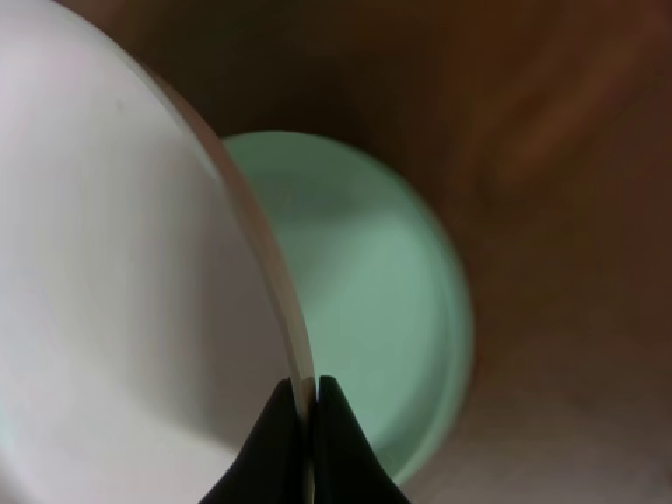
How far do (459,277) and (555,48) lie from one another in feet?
0.393

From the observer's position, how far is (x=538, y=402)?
0.211 meters

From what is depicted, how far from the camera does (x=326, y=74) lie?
0.256 meters

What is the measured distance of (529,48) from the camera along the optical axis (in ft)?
0.750

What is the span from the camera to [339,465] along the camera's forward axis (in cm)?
6.1

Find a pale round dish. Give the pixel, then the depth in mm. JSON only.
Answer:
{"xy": [396, 308], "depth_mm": 227}

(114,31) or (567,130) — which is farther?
(114,31)

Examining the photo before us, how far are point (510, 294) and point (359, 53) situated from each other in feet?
0.494

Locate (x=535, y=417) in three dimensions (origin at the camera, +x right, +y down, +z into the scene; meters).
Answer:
(0.089, 0.075, 0.211)

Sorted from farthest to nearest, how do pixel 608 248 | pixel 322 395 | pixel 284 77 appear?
1. pixel 284 77
2. pixel 608 248
3. pixel 322 395

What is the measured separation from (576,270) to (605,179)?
0.043m

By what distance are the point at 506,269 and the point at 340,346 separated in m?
0.088

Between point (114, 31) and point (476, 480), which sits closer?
point (476, 480)

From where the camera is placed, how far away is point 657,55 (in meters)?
0.214

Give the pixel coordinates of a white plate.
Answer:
(69, 282)

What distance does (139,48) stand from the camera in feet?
0.967

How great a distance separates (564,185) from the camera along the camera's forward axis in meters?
0.218

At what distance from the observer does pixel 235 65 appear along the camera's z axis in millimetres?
273

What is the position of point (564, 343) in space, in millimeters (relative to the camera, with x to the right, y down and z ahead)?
(102, 41, 211)
